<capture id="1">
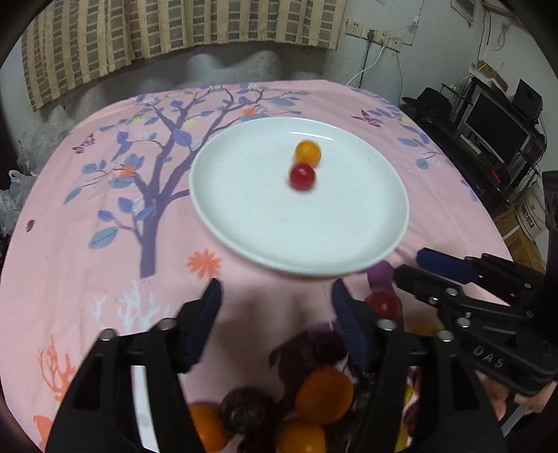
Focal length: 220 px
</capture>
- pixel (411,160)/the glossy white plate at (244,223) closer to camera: The glossy white plate at (244,223).
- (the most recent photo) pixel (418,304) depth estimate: 7.2 inches.
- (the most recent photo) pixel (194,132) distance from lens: 12.3 inches.
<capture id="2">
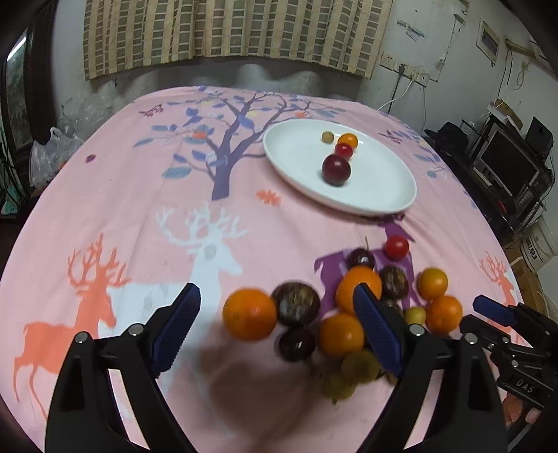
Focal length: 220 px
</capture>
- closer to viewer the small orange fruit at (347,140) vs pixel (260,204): Pixel (260,204).
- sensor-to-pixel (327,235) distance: 9.5 inches.
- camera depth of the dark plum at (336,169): 10.9 inches.
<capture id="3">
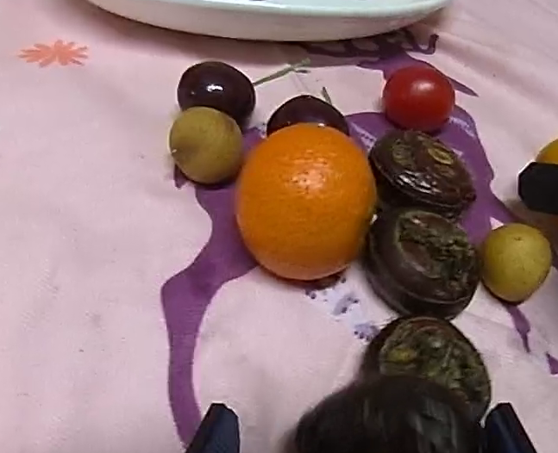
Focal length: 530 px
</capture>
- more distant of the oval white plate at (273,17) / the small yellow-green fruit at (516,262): The oval white plate.
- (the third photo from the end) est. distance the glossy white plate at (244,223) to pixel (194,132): 8.2 inches.
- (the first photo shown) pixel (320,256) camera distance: 8.0 inches.
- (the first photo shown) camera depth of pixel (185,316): 3.1 inches.
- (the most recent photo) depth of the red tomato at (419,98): 8.4 inches.
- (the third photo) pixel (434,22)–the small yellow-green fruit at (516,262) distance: 7.2 inches.
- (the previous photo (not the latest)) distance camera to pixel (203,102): 16.9 inches.
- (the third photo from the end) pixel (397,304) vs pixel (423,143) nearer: Pixel (397,304).
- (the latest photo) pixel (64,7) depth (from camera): 10.2 inches.
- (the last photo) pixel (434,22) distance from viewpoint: 11.2 inches.
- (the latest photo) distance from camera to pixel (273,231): 5.6 inches.
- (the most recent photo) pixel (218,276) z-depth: 6.3 inches.
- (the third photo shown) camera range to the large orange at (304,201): 5.5 inches.
